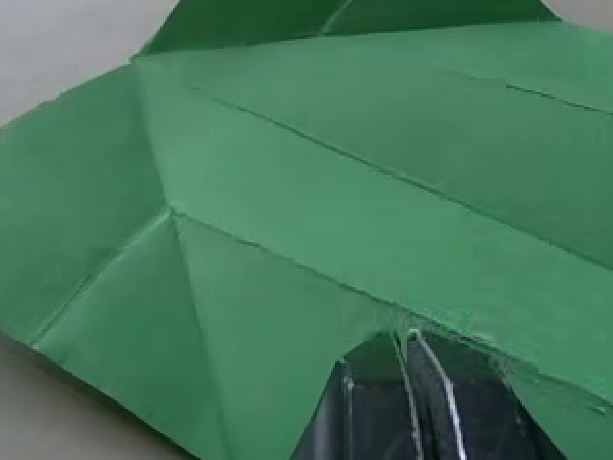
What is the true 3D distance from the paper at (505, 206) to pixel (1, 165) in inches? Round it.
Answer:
3 inches
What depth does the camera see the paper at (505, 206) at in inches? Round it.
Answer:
6 inches
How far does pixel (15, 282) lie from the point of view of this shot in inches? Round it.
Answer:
5 inches
